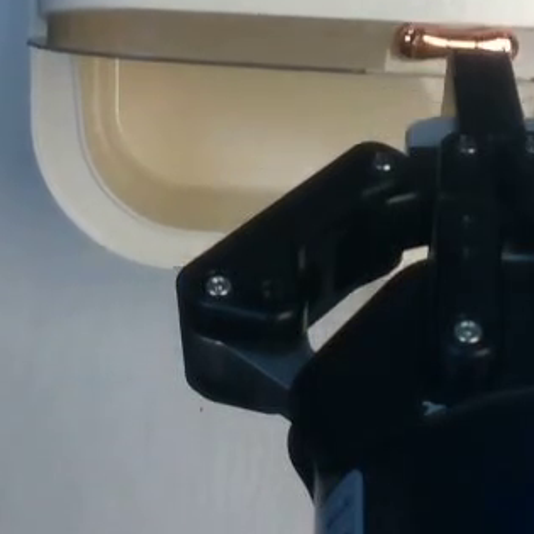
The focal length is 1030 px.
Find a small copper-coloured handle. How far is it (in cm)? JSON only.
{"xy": [417, 43], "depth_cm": 37.0}
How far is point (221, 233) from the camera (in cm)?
51.4
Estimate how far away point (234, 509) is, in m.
0.687
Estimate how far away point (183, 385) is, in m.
0.670
